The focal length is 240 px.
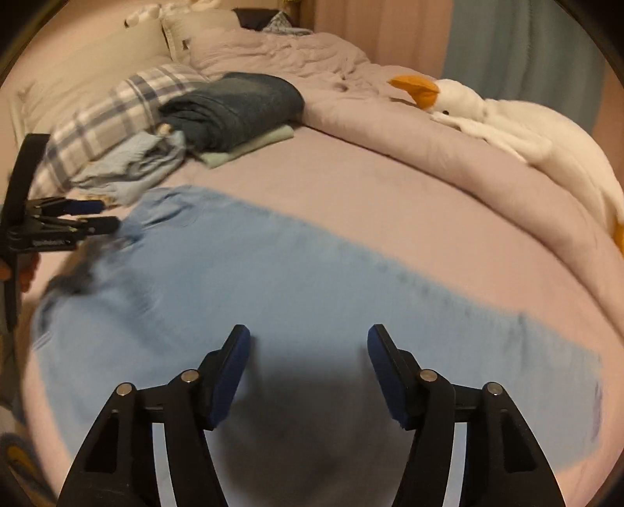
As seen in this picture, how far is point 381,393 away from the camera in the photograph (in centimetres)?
12.7

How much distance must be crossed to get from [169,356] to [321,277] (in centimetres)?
12.5

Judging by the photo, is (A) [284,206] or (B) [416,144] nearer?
(A) [284,206]

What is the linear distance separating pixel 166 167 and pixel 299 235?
0.245 meters

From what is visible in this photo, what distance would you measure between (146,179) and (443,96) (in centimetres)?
60.5

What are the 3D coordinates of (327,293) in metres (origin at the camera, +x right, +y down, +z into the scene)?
(0.012, 0.020, 0.177)

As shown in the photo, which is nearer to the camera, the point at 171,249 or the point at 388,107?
the point at 171,249

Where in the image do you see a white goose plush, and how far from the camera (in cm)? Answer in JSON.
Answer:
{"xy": [487, 112], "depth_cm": 37.5}

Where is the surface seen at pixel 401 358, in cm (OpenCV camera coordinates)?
(3.6, 3.7, 8.7)

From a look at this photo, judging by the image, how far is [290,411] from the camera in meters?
0.119

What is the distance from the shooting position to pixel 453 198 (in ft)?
0.896

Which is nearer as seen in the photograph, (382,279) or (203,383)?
(203,383)

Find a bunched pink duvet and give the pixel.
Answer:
[296,51]

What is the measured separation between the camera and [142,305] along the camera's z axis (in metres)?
0.142

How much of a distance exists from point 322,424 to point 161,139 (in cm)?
38.7

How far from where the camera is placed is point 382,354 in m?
0.096

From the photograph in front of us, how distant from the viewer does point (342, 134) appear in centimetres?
37.0

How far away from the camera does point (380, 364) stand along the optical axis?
0.320 ft

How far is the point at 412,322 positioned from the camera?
0.532 ft
